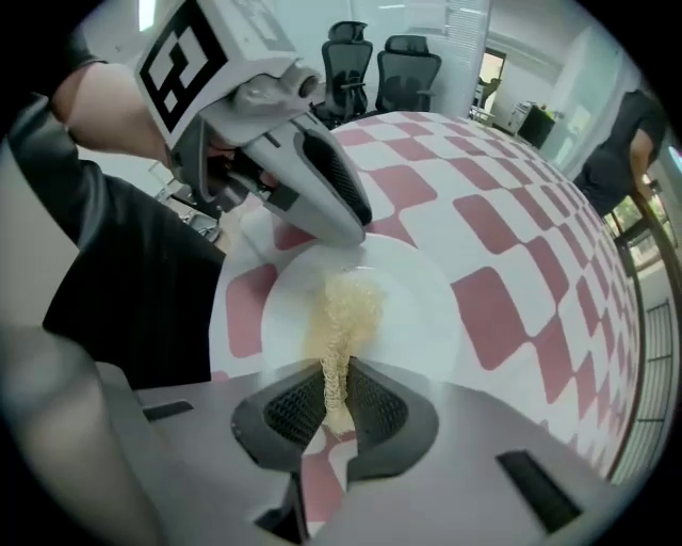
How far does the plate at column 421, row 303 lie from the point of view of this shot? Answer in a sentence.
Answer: The z-distance from the camera to the plate at column 421, row 303 is 116 millimeters.
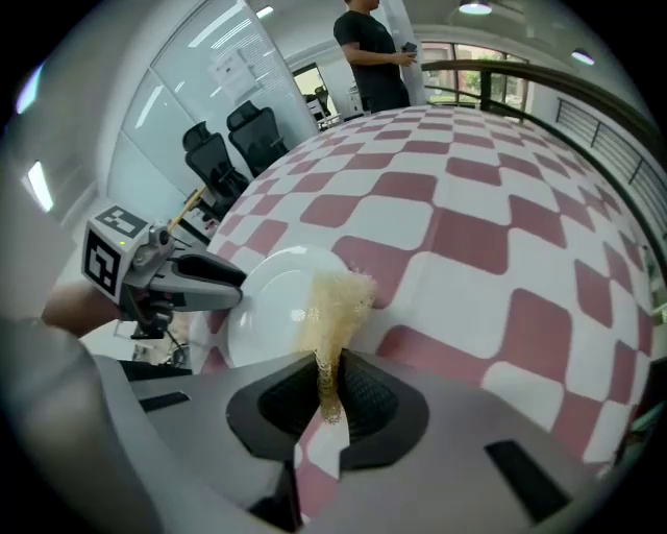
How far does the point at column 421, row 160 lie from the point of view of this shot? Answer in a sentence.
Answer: The z-distance from the camera to the point at column 421, row 160 is 202 millimeters.
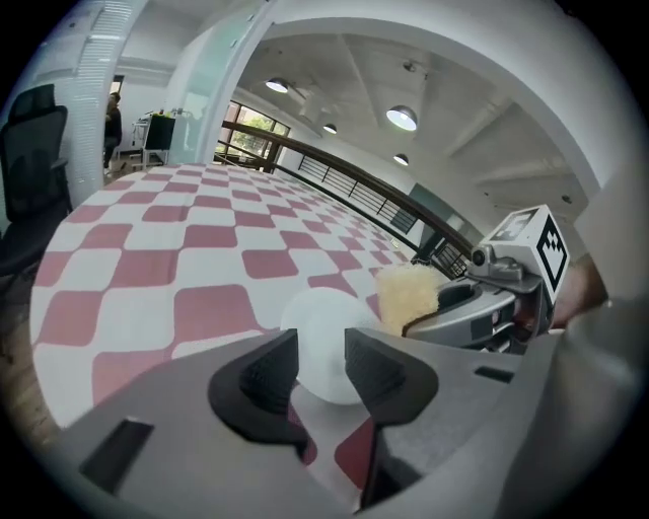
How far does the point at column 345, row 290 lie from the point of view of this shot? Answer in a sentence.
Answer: The z-distance from the camera to the point at column 345, row 290 is 261 millimeters.
